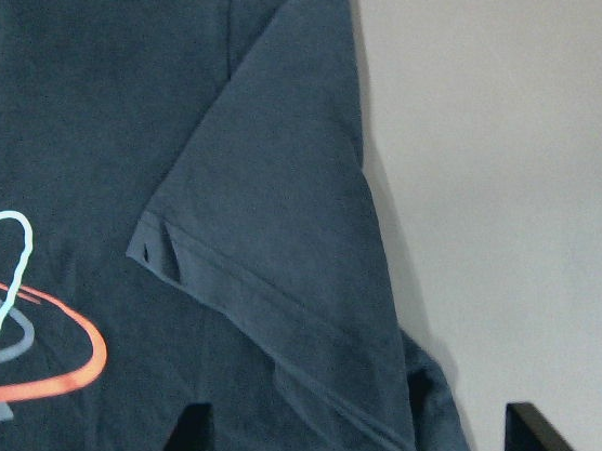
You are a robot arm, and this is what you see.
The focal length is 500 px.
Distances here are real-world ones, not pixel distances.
what is distance between pixel x=10, y=170 and pixel x=540, y=189
No need to be exact. Tell me briefly.
Just about 276 mm.

What's the range from the camera to pixel x=57, y=133? No need to be exact. Tell me briefly.
Depth: 272 mm.

quick q: pixel x=142, y=70 under 400 mm from the cam?
Yes

Quick check: how far is pixel x=142, y=70 from pixel x=323, y=40? No need to be exact. Tell me briefly.
Approximately 97 mm.

Compute the depth of pixel x=540, y=189 in camera coordinates. No need to be exact. Tell me briefly.
Around 246 mm.

